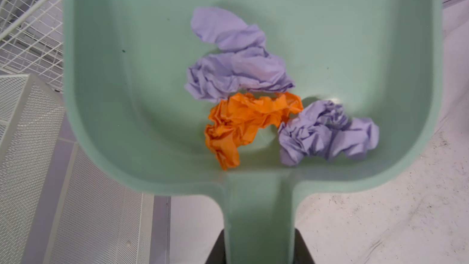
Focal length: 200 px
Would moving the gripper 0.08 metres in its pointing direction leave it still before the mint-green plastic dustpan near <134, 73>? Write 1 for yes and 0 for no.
0

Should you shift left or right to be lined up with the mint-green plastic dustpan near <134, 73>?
Left

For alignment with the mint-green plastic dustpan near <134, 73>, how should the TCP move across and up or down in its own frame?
Left by 0.061 metres / up by 0.065 metres

